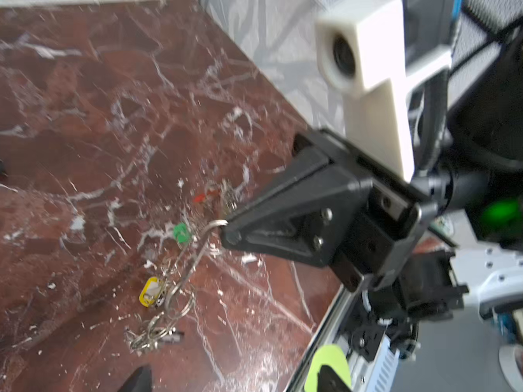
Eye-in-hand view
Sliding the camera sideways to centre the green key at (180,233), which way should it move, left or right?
left
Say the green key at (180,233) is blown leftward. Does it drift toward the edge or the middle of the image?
the edge
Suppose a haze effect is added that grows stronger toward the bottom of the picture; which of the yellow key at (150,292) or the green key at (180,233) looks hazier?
the yellow key
